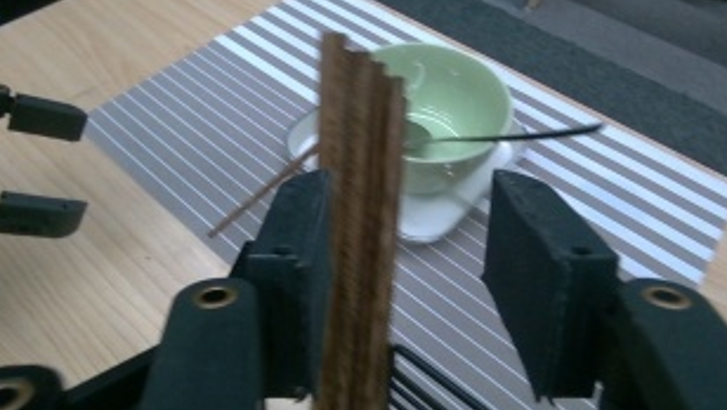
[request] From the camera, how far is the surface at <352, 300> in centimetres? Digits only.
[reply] 15.9
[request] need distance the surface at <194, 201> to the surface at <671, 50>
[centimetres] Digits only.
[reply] 151.2
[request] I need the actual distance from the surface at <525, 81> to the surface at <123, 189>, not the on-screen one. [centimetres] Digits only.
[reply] 35.1
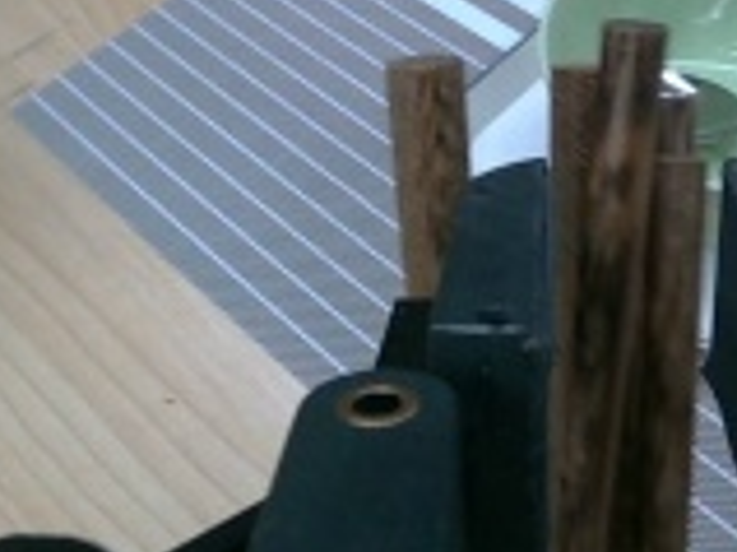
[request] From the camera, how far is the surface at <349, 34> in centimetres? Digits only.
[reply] 42.3
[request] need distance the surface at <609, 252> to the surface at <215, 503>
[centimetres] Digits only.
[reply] 25.5
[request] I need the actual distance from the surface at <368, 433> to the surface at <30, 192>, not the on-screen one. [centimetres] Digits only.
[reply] 37.2
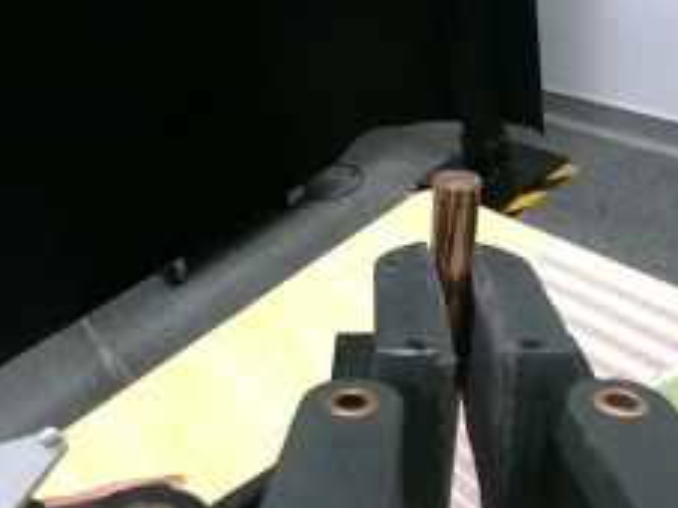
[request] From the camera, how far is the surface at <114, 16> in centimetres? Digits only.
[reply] 131.7
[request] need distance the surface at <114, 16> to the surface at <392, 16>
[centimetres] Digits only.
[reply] 71.2
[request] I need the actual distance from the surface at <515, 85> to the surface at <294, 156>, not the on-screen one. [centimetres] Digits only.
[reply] 59.3
